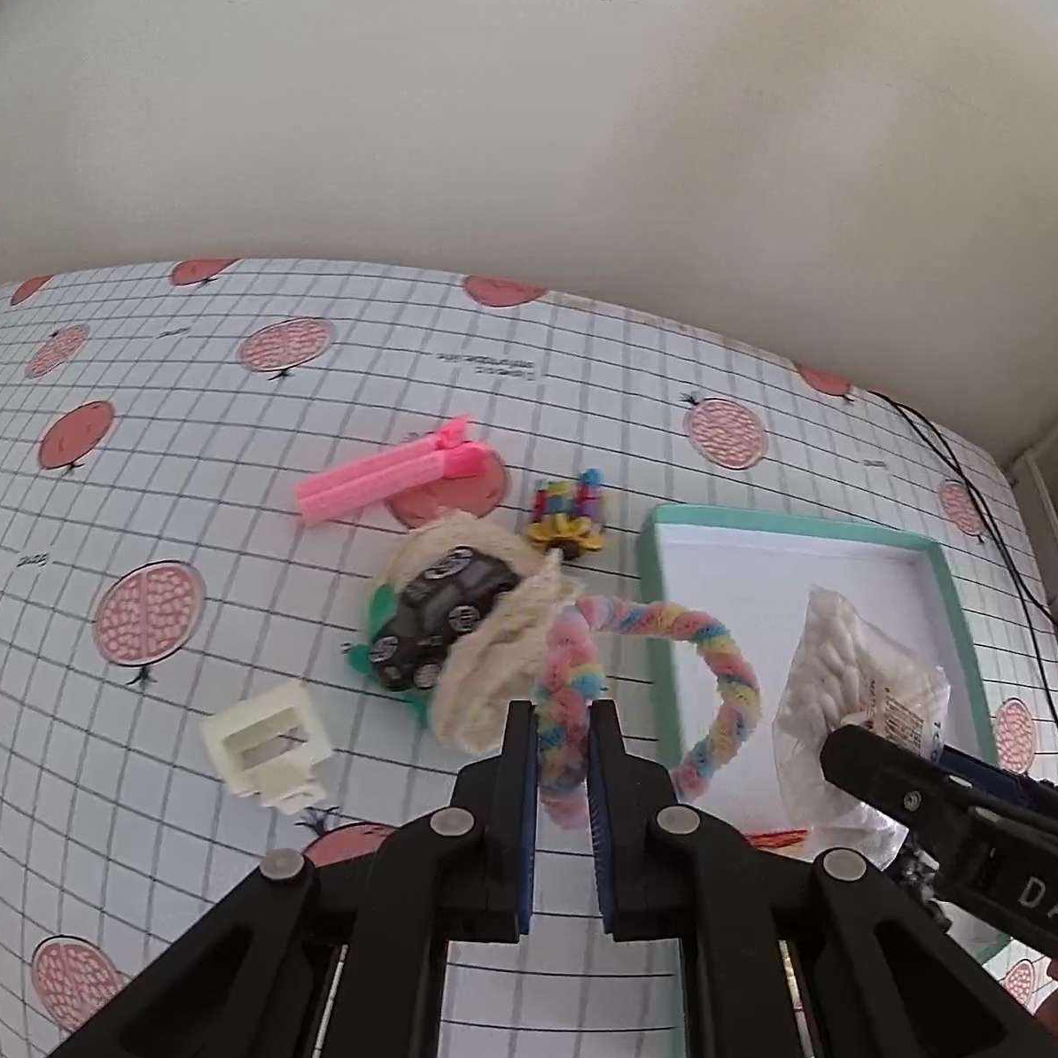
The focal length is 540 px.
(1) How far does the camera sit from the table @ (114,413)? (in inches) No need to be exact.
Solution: 12 in
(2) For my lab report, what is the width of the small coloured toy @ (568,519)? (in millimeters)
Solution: 37 mm
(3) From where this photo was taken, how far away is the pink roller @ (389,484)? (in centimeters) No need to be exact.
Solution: 28 cm
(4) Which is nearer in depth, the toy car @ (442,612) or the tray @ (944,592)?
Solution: the toy car
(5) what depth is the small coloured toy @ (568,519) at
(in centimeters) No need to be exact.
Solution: 28 cm
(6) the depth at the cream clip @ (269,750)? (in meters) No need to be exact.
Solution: 0.22 m
